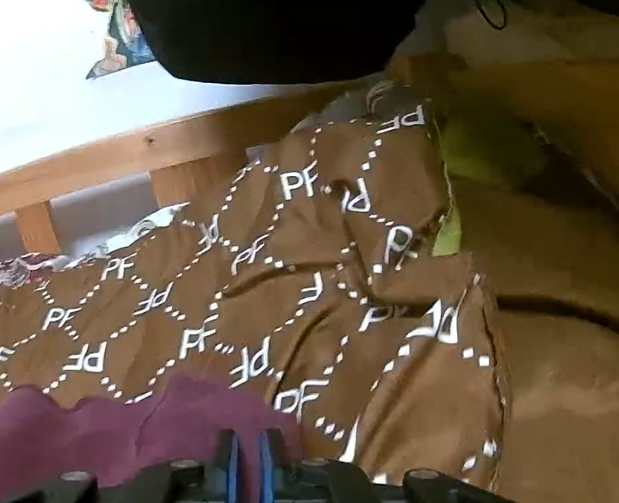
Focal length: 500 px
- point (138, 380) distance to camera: 12.7 in
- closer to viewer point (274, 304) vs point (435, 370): Point (435, 370)
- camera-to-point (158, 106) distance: 23.7 in
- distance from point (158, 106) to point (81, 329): 13.4 in
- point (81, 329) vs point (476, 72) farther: Point (476, 72)
